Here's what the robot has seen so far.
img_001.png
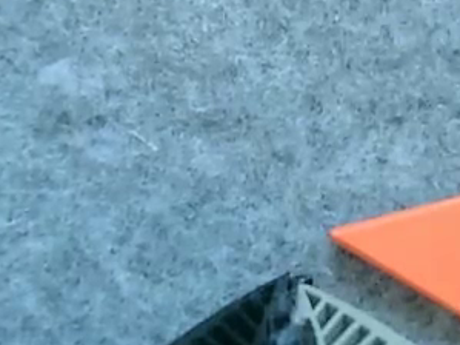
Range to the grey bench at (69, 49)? That's 0.141 m.
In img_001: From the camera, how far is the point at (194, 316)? Close to 0.132 m.
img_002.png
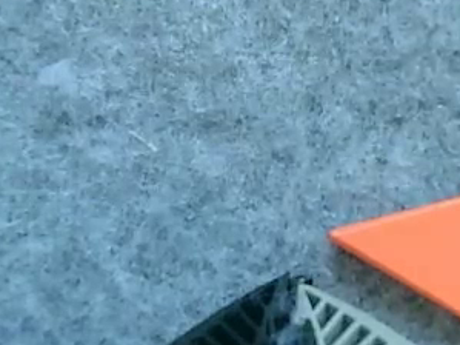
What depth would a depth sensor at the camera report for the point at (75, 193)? That's 0.138 m.
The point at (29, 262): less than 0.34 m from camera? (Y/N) Y
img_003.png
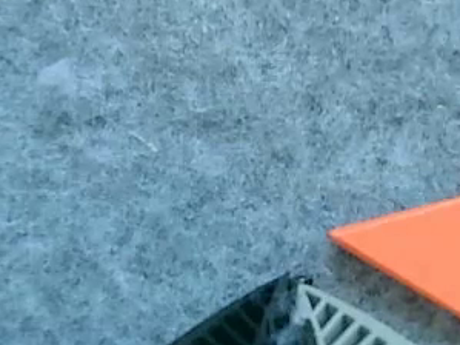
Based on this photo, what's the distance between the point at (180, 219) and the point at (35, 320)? Around 0.032 m.
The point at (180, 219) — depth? Maybe 0.135 m.
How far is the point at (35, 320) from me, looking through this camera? Looks like 0.136 m.
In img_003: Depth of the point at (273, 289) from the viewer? Roughly 0.125 m from the viewpoint.
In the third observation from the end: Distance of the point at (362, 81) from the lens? Somewhere near 0.133 m.
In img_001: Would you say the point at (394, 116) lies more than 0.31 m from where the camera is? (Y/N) N
